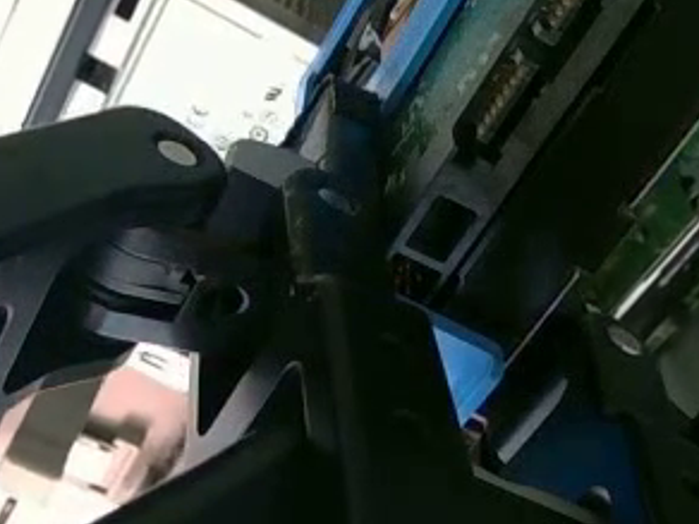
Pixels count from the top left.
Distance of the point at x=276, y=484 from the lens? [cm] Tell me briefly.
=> 8.2 centimeters or so.
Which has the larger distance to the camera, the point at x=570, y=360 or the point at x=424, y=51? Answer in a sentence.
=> My answer is the point at x=424, y=51.
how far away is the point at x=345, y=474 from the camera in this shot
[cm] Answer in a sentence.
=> It's 7.8 centimeters away.
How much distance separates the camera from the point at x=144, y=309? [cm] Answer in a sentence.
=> The depth is 11.2 centimeters.
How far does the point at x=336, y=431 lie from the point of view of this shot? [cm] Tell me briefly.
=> Roughly 8.3 centimeters.
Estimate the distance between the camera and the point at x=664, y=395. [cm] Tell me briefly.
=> About 12.2 centimeters.
